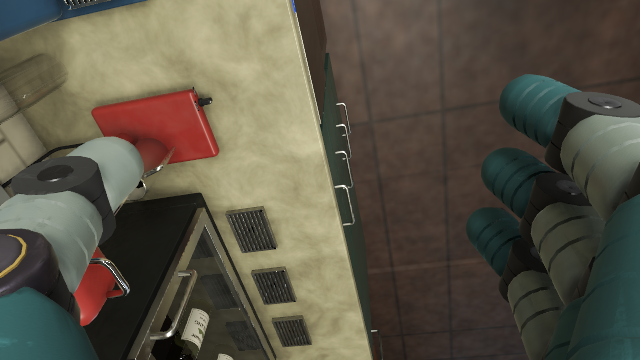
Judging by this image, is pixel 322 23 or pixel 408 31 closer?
pixel 322 23

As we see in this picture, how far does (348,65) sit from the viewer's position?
1705 millimetres

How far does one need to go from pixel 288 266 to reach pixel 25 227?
3.352 feet

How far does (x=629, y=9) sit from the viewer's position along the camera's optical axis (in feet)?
5.032

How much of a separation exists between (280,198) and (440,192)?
1.289 meters

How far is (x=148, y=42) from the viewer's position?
2.578ft

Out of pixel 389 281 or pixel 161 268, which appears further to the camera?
pixel 389 281

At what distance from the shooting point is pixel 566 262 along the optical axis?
0.137m

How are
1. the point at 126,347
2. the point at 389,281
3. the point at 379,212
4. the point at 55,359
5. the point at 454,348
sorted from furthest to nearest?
the point at 454,348
the point at 389,281
the point at 379,212
the point at 126,347
the point at 55,359

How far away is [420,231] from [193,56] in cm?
171.8

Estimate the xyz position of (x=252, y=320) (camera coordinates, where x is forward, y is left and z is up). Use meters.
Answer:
(1.148, 0.194, -0.404)

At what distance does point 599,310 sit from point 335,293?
3.791 ft

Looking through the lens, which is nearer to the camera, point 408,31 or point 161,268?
point 161,268

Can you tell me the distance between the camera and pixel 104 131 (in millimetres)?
870

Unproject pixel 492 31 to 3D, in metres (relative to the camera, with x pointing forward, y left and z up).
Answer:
(1.601, -0.692, 0.596)

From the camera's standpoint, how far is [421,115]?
1821 mm

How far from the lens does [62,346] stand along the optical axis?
9.8cm

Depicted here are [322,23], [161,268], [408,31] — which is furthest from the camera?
[408,31]

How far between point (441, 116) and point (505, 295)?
1726mm

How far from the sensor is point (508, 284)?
0.623 feet

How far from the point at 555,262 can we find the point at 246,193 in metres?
0.885

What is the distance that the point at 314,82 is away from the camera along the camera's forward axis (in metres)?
1.004

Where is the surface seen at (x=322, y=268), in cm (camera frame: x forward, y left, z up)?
(112.6, -0.7, -25.0)
